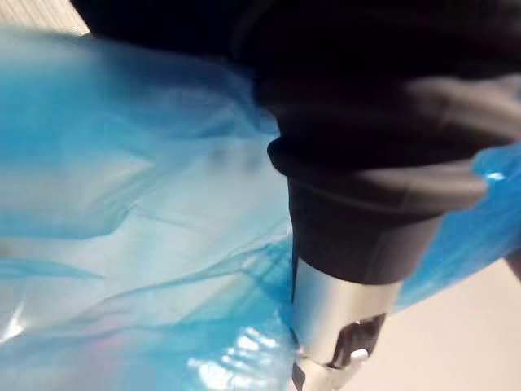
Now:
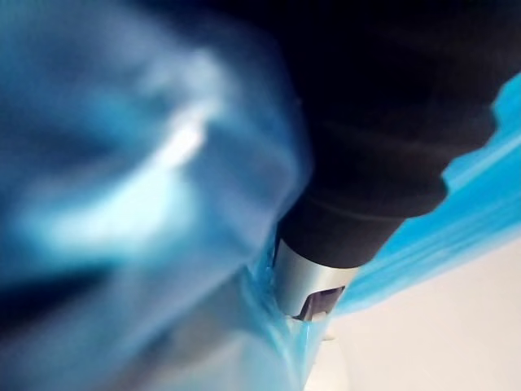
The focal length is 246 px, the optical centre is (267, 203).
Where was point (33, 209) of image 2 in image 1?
out of view
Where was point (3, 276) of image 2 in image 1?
out of view
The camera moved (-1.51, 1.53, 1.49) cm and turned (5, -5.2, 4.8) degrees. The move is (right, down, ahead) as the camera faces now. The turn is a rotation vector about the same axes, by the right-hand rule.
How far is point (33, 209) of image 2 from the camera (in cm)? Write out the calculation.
In image 1: out of view, so can't triangulate
Depth by eye ≈ 5.8 cm
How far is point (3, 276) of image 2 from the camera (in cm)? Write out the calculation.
In image 1: out of view, so can't triangulate
Depth by eye ≈ 5.3 cm
